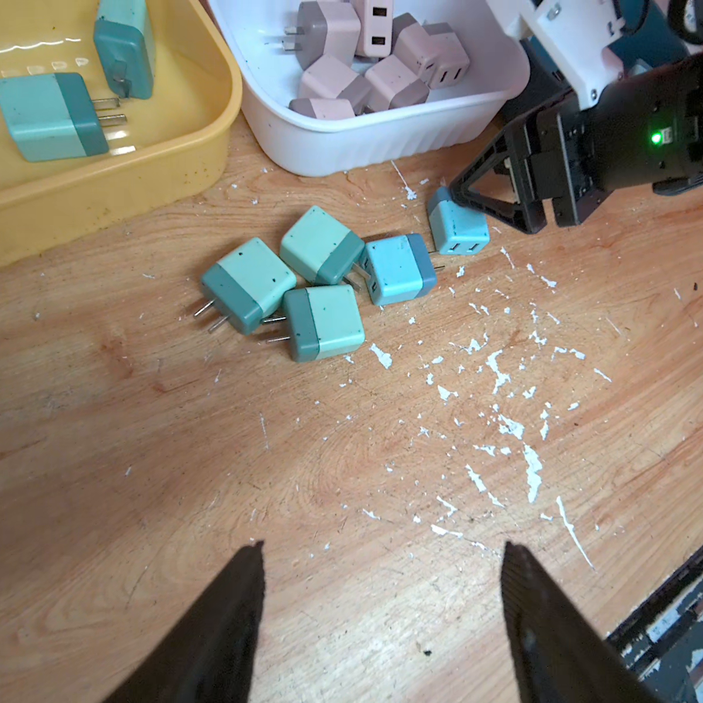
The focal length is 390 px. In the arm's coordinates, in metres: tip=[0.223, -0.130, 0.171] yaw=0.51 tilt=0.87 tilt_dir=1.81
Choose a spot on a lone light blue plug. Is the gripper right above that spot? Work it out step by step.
Lone light blue plug: pixel (457, 225)
Going straight down, the gripper lands at: (297, 525)
Error right in the image: about 0.107 m
Error up in the image: about 0.201 m
Image right, in the arm's axes = (cos(yaw), sin(yaw)) = (cos(0.51), sin(0.51)) = (0.873, 0.488)
Image up, in the arm's axes = (-sin(yaw), cos(yaw)) = (-0.488, 0.873)
Move = error right * image right + error up * image up = 0.107 * (0.873, 0.488) + 0.201 * (-0.488, 0.873) = (-0.005, 0.228) m
Target = tip + move = (0.223, -0.130) + (-0.005, 0.228) = (0.218, 0.098) m
Length of the move = sqrt((-0.005)^2 + 0.228^2) = 0.228 m
Lined up (within 0.02 m)? 0.228 >= 0.02, so no
